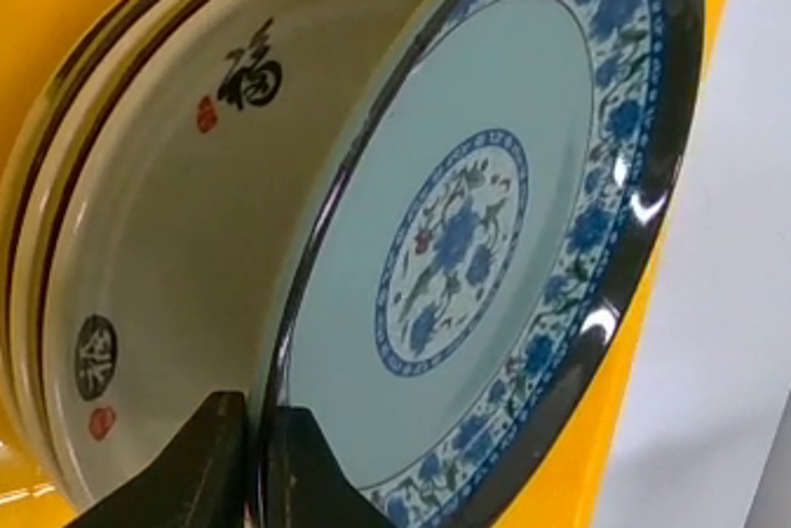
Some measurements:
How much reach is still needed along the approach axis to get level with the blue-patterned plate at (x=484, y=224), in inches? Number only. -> 2.2
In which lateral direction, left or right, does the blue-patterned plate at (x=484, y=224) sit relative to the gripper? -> right
